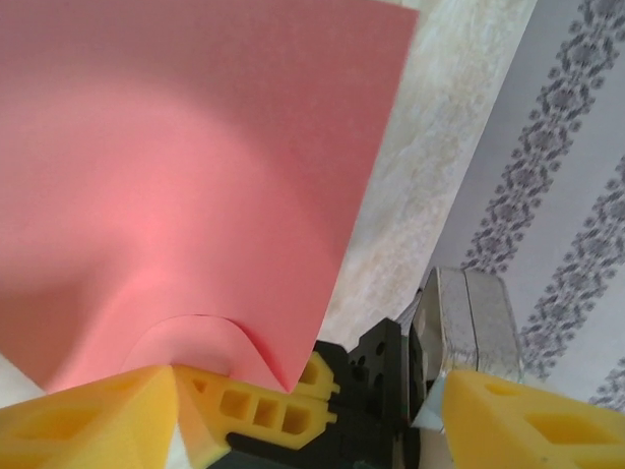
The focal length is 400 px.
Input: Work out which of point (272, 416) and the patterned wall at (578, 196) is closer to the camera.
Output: point (272, 416)
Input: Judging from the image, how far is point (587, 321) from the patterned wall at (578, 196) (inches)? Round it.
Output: 8 inches
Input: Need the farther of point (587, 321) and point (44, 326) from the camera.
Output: point (587, 321)
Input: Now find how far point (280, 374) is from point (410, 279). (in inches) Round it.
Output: 17 inches
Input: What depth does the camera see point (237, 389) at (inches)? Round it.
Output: 5 inches
